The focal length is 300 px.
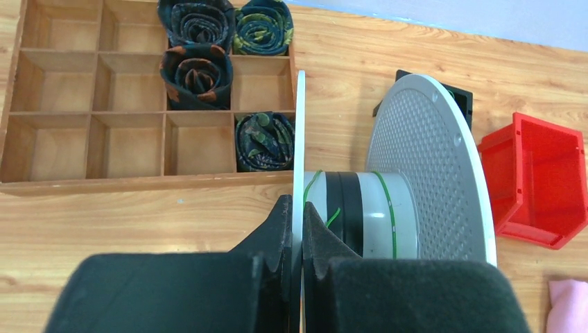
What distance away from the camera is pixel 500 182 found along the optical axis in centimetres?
44.5

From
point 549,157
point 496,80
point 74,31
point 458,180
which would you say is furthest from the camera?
point 496,80

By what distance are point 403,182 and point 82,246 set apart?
0.39 meters

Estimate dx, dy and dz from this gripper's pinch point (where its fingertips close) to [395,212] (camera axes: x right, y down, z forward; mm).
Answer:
(50, 4, 5)

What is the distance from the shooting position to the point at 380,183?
16.8 centimetres

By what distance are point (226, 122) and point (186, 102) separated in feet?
0.21

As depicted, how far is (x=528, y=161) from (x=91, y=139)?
67.0cm

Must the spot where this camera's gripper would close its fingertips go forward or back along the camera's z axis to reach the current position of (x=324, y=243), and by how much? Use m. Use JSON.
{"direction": "back", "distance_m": 0.059}

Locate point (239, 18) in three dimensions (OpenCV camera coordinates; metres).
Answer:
(-0.086, -0.217, 0.428)

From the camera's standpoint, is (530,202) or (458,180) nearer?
(458,180)

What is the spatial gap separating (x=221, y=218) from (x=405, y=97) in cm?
30.2

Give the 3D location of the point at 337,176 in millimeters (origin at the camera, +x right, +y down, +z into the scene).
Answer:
(22, 4, 176)

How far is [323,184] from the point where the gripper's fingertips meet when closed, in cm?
2.4

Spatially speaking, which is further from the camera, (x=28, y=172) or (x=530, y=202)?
(x=530, y=202)

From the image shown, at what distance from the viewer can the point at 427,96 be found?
14.1 centimetres

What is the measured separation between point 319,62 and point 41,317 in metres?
0.50

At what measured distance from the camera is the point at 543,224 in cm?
47.0

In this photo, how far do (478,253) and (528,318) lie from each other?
0.49 meters

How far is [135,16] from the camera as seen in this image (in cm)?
43.2

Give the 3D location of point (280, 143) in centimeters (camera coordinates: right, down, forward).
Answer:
(-2.4, -3.2, 38.1)

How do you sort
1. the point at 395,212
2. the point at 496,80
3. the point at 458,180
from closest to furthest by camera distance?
the point at 458,180
the point at 395,212
the point at 496,80

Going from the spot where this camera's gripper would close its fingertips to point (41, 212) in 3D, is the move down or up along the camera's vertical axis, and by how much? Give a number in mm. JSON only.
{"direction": "down", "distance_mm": 34}

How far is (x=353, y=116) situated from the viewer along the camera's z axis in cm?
47.7

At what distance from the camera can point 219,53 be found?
0.39 m

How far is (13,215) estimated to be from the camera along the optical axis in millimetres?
354

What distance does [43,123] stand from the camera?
36.7 cm

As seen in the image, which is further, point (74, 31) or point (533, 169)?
point (533, 169)
